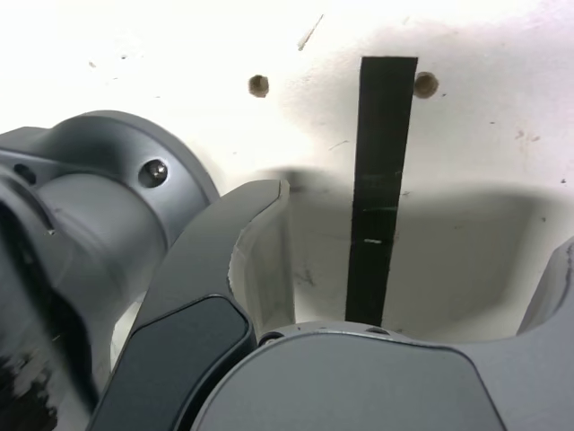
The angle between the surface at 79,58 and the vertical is 90 degrees.
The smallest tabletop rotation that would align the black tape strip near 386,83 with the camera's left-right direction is 88 degrees.
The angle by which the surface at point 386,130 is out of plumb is 90 degrees.
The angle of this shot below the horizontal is 57 degrees.
